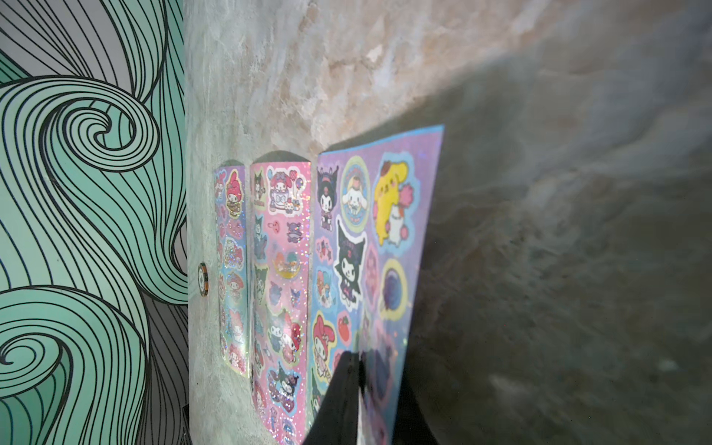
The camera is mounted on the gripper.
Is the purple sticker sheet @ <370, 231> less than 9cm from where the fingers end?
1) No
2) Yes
2
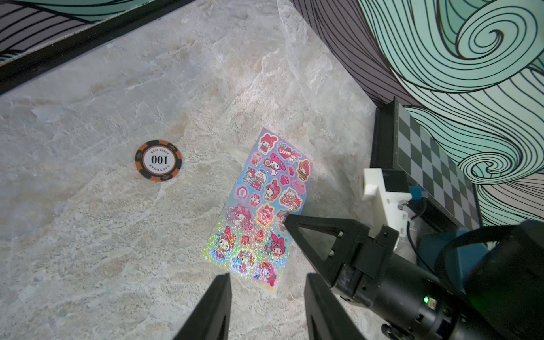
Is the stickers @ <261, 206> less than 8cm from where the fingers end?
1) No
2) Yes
1
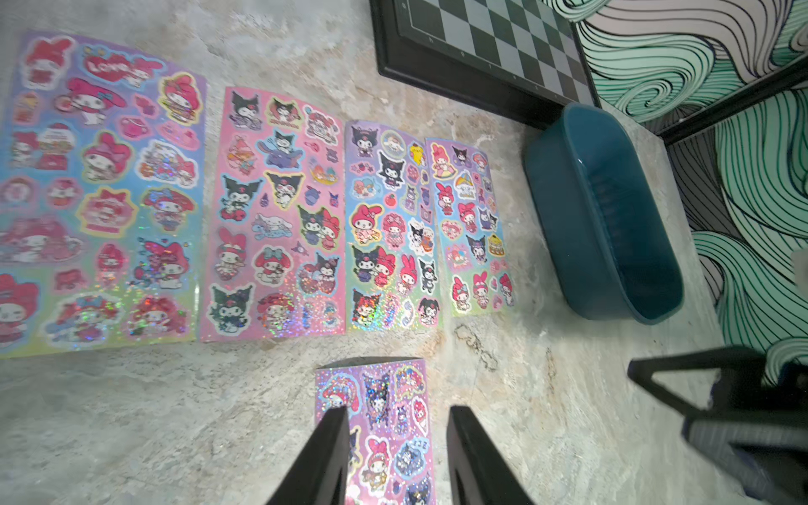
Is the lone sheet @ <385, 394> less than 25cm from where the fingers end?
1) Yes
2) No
1
